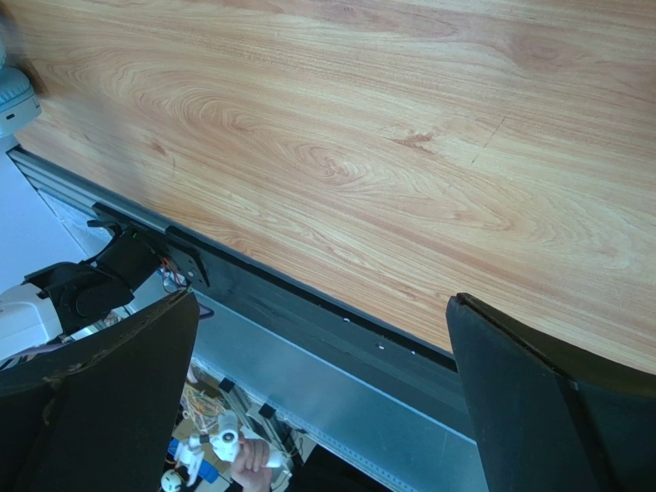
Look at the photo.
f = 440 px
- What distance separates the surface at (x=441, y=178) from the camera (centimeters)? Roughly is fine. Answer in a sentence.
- The camera is separated from the surface at (x=441, y=178) by 25 cm.
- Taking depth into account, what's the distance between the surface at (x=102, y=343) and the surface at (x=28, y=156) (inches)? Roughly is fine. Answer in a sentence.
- The distance of the surface at (x=102, y=343) from the surface at (x=28, y=156) is about 29 in.
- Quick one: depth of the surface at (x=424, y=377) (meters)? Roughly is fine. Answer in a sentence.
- Along the camera's viewing axis, the surface at (x=424, y=377) is 0.43 m out.
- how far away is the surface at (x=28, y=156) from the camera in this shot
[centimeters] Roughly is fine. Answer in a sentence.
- Seen from the camera, the surface at (x=28, y=156) lies at a depth of 68 cm.
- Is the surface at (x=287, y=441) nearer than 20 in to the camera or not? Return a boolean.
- false
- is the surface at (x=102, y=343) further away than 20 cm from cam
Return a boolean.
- false
